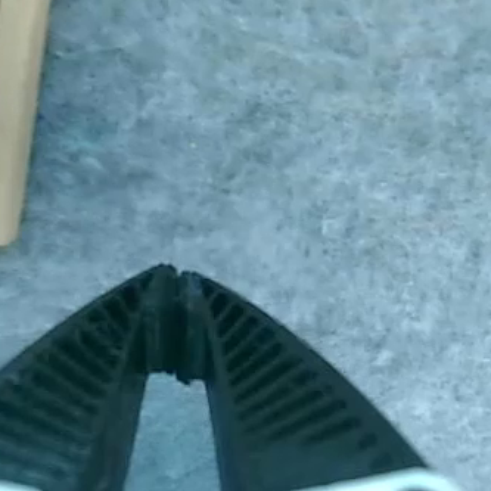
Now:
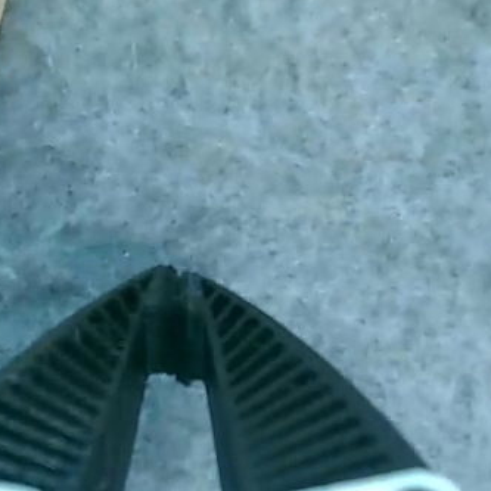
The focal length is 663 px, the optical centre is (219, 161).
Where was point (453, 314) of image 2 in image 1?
[470, 191]
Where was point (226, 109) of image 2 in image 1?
[278, 13]
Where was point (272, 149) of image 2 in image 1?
[319, 49]
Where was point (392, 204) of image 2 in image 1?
[426, 98]
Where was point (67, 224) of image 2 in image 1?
[139, 119]
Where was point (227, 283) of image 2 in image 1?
[279, 168]
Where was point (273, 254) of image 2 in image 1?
[319, 143]
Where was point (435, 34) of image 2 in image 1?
out of view
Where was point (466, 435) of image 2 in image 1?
[472, 284]
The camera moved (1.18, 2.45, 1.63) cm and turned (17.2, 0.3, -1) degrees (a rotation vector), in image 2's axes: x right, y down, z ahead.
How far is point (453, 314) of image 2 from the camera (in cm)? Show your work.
Same point in image 1: (470, 191)
Lens distortion: small
Corrected for the turn = (470, 191) rotated by (-17.2, -0.3, 1) degrees = (479, 404)
Shift in y = 404 - 314 = 90 px
Pixels from centre = 404 - 161 = 243 px
Depth = (focal length * move down - pixels from centre * move ahead) / shift = (663 * 2.45 - 243 * 1.63) / 90 = (1624.35 - 396.09) / 90 = 1228.26 / 90 = 13.6 cm
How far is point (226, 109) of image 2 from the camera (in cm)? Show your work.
Same point in image 1: (278, 13)
Lens distortion: small
Corrected for the turn = (278, 13) rotated by (-17.2, -0.3, 1) degrees = (274, 216)
Shift in y = 216 - 109 = 107 px
Pixels from centre = 216 - 161 = 55 px
Depth = (focal length * move down - pixels from centre * move ahead) / shift = (663 * 2.45 - 55 * 1.63) / 107 = (1624.35 - 89.65) / 107 = 1534.7 / 107 = 14.3 cm
